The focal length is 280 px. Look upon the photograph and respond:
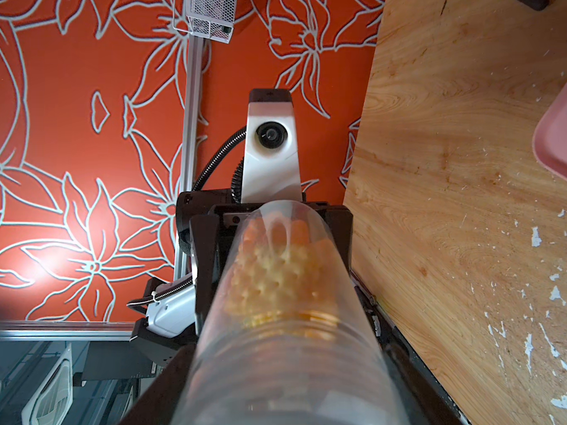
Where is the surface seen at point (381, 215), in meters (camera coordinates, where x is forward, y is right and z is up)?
(0.581, 0.205, -0.004)

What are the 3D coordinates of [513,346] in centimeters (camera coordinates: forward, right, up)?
(30.6, 25.2, -13.7)

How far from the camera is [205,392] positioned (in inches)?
2.58

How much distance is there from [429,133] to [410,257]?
0.656 feet

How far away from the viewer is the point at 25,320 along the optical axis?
0.756 meters

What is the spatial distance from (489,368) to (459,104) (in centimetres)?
32.9

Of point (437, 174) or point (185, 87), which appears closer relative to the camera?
point (437, 174)

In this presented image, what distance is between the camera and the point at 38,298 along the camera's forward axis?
0.746m

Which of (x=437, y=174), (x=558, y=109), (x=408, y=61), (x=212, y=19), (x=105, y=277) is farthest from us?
(x=105, y=277)

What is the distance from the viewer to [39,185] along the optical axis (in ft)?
2.184

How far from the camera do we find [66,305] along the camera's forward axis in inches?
30.13

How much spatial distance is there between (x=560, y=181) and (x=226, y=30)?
59.6 centimetres

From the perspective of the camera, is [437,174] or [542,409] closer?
[542,409]

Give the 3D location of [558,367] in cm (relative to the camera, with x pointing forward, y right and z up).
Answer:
(26.5, 26.1, -13.7)

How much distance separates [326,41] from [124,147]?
1.801ft

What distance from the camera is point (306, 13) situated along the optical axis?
65.9cm

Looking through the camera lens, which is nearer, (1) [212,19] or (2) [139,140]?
(1) [212,19]

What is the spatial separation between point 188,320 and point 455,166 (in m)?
0.455

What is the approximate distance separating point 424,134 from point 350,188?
27.8 centimetres

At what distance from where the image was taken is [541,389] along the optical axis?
277mm

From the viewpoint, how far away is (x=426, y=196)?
0.455 metres

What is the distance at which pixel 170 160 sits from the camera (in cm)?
70.3

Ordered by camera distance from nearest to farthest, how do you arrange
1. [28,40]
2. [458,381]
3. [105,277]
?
[458,381], [28,40], [105,277]
